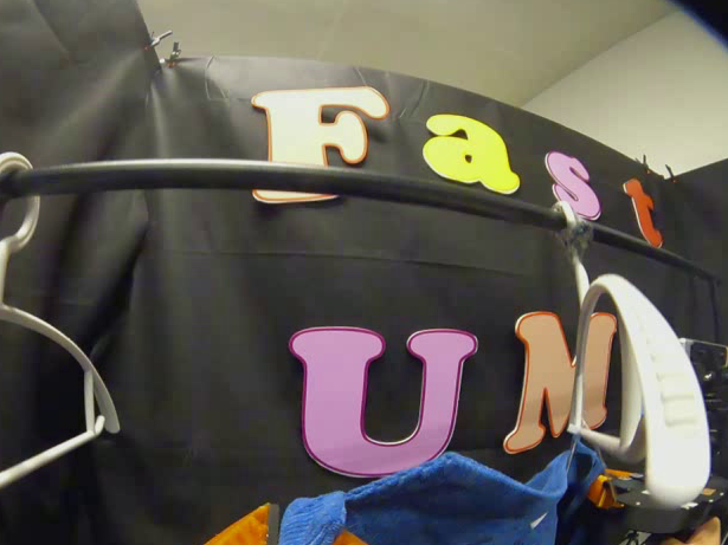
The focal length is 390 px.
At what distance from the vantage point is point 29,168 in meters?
0.129

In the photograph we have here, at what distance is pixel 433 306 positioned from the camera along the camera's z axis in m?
0.627

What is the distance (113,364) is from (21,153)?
14.78 inches

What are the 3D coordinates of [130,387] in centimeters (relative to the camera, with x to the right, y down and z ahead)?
(-34.1, 18.6, 45.4)

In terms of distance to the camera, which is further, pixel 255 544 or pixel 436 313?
pixel 436 313

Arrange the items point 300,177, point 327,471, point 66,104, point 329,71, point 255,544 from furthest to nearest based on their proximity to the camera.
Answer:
1. point 329,71
2. point 327,471
3. point 66,104
4. point 300,177
5. point 255,544

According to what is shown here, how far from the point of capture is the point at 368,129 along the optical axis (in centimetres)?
69.6

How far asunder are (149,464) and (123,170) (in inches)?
20.16

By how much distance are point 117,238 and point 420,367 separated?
523mm

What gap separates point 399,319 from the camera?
1.994 ft

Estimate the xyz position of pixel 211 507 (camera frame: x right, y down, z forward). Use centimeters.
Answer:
(-22.1, 40.9, 43.7)

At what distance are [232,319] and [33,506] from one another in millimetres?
413

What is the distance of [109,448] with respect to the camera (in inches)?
15.90

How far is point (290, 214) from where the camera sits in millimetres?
607

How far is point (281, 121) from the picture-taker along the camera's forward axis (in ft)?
2.130

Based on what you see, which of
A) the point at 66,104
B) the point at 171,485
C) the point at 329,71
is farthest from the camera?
the point at 329,71

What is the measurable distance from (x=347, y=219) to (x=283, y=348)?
10.32 inches

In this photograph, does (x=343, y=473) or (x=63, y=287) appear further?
(x=343, y=473)

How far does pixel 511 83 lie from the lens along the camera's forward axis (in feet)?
6.113

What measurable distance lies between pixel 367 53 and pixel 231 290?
1715mm

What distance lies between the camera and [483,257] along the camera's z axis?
67.5 cm

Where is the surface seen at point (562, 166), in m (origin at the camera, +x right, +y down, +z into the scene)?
(0.532, -0.332, 0.860)

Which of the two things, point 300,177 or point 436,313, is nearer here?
point 300,177
